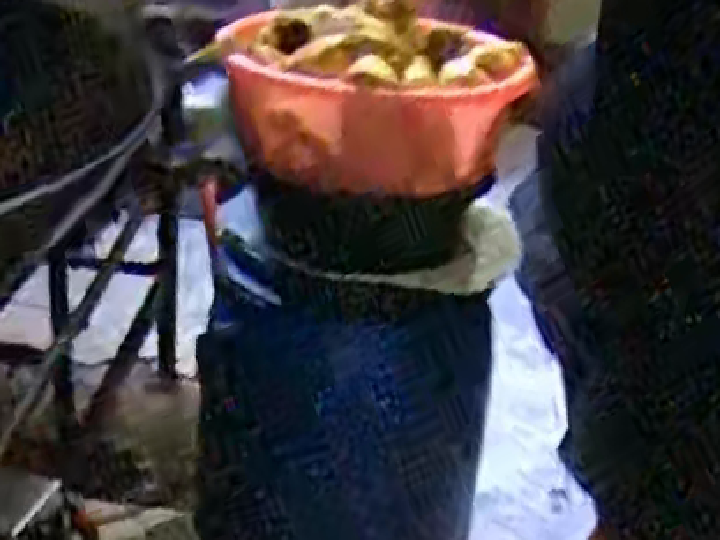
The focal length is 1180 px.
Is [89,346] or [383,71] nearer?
[383,71]

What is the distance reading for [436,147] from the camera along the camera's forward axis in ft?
4.544

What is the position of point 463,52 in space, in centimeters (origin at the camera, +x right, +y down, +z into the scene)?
(12.5, -26.3, 141.7)

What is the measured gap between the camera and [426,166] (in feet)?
4.565

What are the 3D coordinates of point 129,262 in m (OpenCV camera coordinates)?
(-0.399, -0.014, 2.043)

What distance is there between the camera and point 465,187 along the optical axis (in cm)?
144.8

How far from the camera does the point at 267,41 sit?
4.746 ft

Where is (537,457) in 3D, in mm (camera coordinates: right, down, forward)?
(325, 345, 2158)

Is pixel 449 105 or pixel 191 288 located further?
pixel 191 288

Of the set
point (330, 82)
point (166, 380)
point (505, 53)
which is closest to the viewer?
point (330, 82)

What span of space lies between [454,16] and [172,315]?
1007mm

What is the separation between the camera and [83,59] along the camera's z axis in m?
0.696

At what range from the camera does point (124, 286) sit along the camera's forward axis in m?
2.070

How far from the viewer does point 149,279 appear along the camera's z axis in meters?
2.128

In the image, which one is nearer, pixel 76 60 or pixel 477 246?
pixel 76 60

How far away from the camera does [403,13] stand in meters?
1.510

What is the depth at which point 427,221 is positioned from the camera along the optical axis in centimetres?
144.6

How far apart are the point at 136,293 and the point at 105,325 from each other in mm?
83

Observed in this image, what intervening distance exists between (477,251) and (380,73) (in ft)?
1.028

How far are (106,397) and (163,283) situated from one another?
9.36 inches

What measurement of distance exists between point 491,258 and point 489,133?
192mm

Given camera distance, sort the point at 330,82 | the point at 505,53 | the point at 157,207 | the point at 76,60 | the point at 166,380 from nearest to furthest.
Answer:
the point at 76,60, the point at 330,82, the point at 505,53, the point at 157,207, the point at 166,380

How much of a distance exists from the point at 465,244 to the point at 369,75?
0.298m
